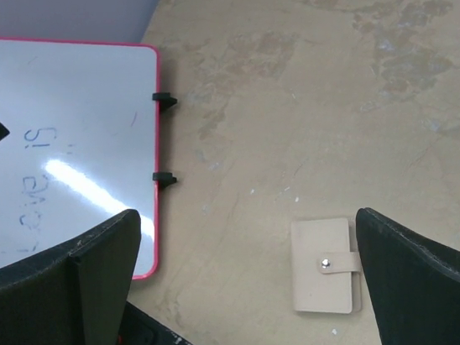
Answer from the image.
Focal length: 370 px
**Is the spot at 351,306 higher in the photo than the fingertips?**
No.

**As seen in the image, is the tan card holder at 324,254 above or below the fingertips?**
In the image, the tan card holder at 324,254 is below the fingertips.

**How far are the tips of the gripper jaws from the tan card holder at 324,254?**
The fingertips are 0.291 m from the tan card holder at 324,254.

